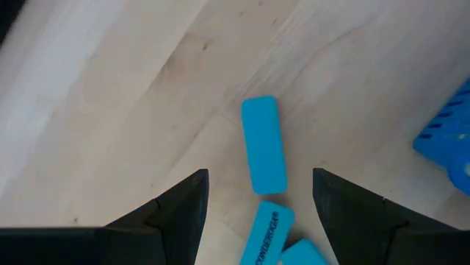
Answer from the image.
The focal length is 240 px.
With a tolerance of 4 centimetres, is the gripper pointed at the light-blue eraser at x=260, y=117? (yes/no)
Yes.
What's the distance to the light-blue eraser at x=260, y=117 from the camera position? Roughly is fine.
13 centimetres.
